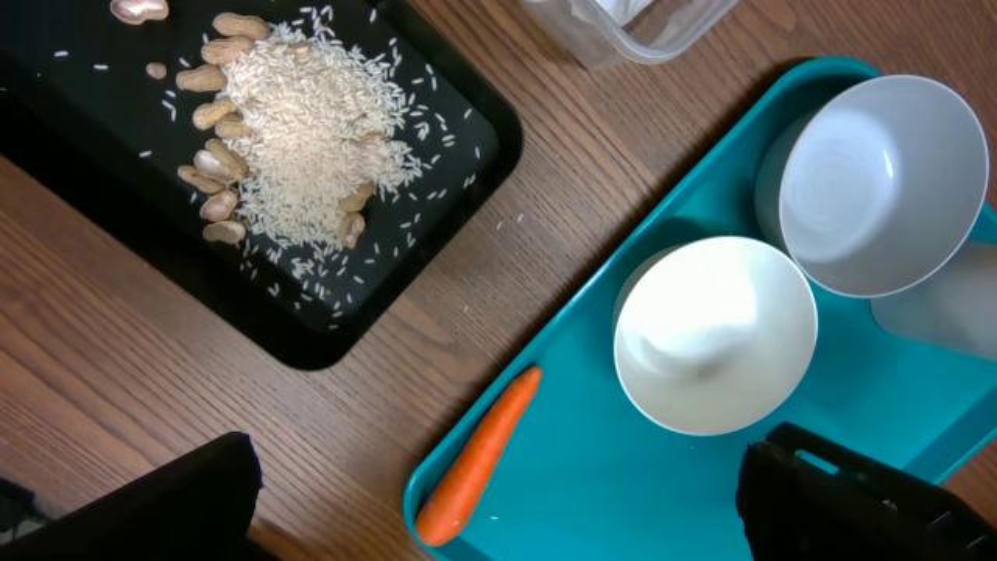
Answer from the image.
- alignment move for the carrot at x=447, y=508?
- Left: 3.3 centimeters, then down: 19.9 centimeters.
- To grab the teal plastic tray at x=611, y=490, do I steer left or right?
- Right.
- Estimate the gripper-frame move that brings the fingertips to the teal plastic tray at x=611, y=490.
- Right: 8.0 centimeters, then down: 22.0 centimeters, then forward: 18.7 centimeters.
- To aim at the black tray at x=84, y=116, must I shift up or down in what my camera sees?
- Up.
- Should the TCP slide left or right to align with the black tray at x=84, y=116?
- Left.
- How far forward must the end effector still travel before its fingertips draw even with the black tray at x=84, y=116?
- 21.6 centimeters.
